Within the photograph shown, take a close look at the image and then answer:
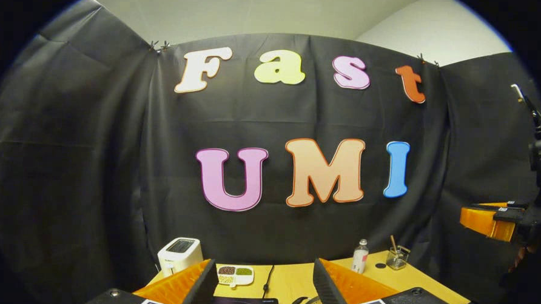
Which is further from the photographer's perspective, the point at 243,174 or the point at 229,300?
the point at 243,174

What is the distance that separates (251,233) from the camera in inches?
29.14

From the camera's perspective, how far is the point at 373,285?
78 mm

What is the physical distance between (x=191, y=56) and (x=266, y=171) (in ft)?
2.572

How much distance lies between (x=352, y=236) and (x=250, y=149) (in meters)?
0.632

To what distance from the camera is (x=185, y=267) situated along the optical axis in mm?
498

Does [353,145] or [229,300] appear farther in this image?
[353,145]

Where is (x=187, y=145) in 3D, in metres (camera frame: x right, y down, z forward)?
(-0.358, -0.039, 0.791)

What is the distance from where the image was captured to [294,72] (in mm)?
838

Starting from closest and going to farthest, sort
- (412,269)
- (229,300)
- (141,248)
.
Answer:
(229,300), (412,269), (141,248)

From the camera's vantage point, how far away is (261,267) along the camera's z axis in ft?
2.280

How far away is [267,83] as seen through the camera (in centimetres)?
82.9

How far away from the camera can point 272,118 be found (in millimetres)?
801

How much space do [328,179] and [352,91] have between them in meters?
0.485

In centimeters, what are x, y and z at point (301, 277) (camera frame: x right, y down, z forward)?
(12.9, 55.4, 60.4)

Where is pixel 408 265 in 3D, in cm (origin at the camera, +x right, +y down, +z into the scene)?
(63.1, 54.3, 55.4)

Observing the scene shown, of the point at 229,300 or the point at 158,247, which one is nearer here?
the point at 229,300

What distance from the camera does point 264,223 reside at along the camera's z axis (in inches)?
29.33

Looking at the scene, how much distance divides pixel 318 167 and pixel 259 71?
0.555 meters

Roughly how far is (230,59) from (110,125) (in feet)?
2.124

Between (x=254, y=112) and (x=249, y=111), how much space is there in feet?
0.069

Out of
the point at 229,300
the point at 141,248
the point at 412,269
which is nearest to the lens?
the point at 229,300

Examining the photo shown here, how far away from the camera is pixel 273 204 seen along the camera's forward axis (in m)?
0.754
